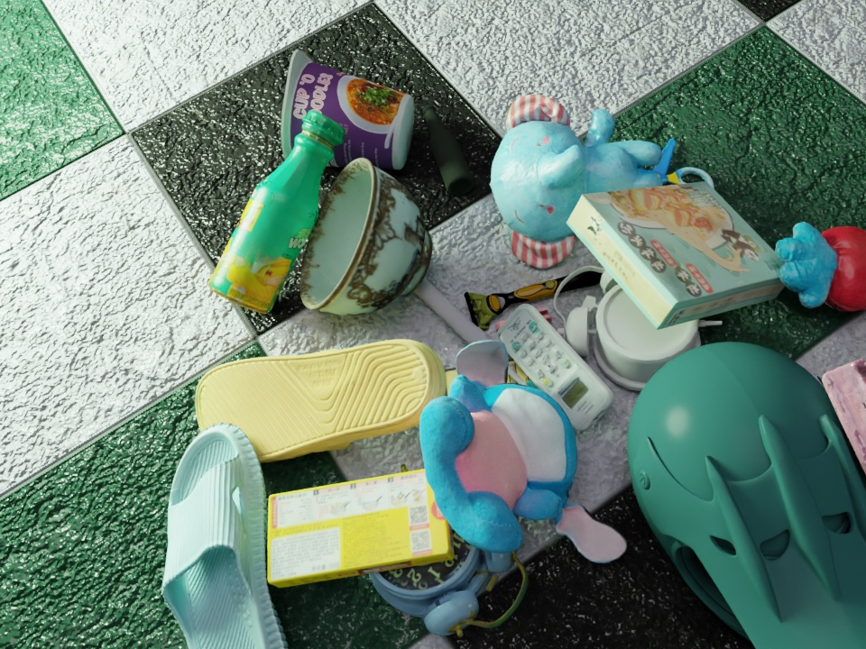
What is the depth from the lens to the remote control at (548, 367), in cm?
79.0
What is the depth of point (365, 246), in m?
0.788
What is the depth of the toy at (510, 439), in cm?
69.5
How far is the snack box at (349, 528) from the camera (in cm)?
69.1
